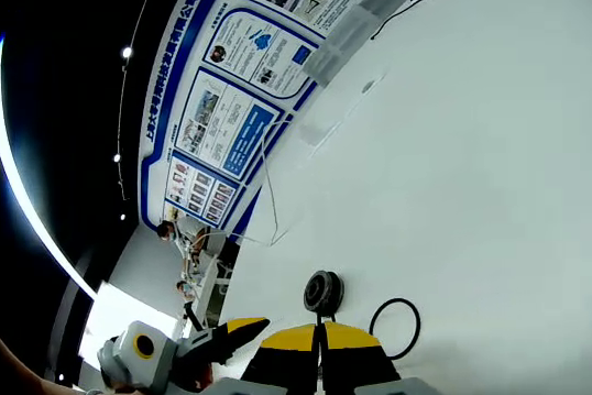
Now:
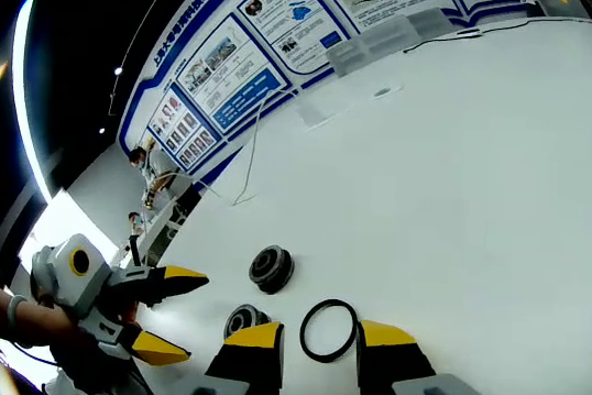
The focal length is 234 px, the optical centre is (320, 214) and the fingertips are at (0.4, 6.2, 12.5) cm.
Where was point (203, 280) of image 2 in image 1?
[263, 322]
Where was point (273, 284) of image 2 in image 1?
[329, 306]
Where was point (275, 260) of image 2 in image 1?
[324, 284]
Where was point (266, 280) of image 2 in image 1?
[321, 305]
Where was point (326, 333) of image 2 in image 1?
[391, 337]
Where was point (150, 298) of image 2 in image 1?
[221, 356]
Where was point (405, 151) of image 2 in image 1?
[407, 136]
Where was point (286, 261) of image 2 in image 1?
[334, 282]
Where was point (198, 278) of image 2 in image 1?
[259, 323]
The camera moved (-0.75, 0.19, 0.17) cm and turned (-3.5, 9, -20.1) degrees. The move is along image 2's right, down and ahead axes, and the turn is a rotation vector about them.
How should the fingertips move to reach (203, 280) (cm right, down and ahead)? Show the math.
Same point in image 1: (263, 322)
Lens distortion: too large to triangulate
Estimated depth ~ 20.5 cm
Right of the camera ~ -11.6 cm
Down from the camera ~ 6.6 cm
Offset = (right, down, depth) - fingertips = (-11.6, 6.6, 20.5) - (0.4, 6.2, 12.5) = (-12.0, 0.4, 8.0) cm
If I closed now, would that point be between the fingertips? no
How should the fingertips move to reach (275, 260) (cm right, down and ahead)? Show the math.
Same point in image 1: (324, 284)
Lens distortion: small
Without the rotation = (324, 284) rotated by (3.5, -9, 20.1) degrees = (266, 261)
Disparity in x = 266 - 275 = -9 px, too small to triangulate
Estimated depth ~ 20.0 cm
Right of the camera ~ -3.9 cm
Down from the camera ~ 4.1 cm
Offset = (right, down, depth) - fingertips = (-3.9, 4.1, 20.0) - (0.4, 6.2, 12.5) = (-4.3, -2.1, 7.5) cm
If I closed now, would that point be between the fingertips? no
